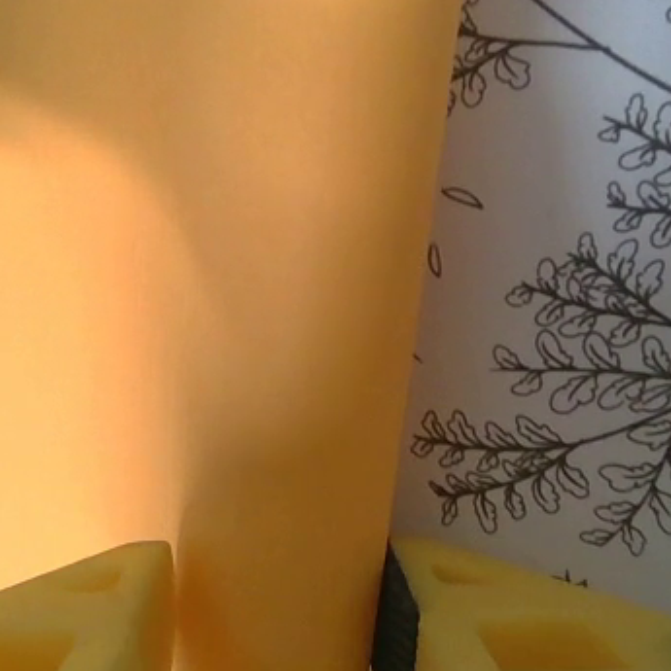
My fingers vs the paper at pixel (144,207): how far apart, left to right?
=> It comes to 1.7 cm left.
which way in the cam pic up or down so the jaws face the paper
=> In the picture, up.
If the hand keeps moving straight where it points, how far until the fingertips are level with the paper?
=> Still 2.6 cm.
